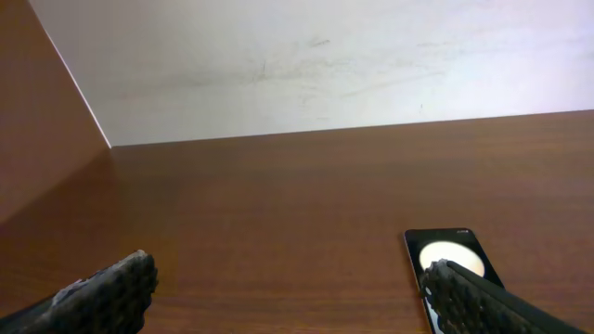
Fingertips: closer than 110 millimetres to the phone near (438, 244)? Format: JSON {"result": false}
